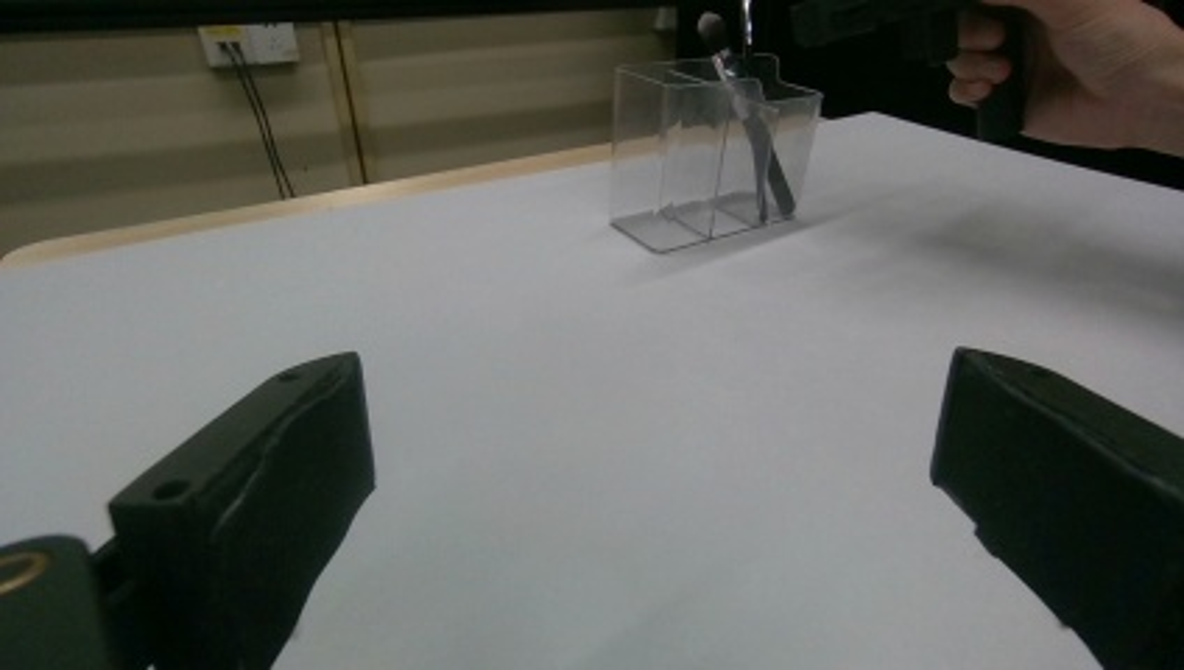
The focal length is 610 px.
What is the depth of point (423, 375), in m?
0.271
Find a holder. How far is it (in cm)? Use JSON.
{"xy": [713, 135], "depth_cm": 35.0}
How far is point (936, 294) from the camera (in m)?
0.345
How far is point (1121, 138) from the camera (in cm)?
33.1
